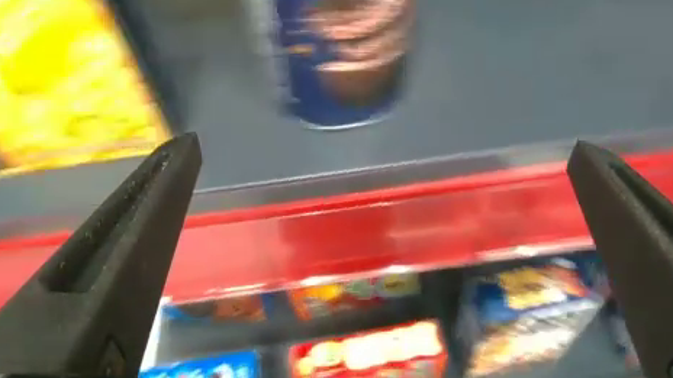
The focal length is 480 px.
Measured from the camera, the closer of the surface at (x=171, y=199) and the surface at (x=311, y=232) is the surface at (x=171, y=199).
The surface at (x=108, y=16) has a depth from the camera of 161 mm.
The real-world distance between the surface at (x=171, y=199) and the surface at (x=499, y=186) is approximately 136 mm.
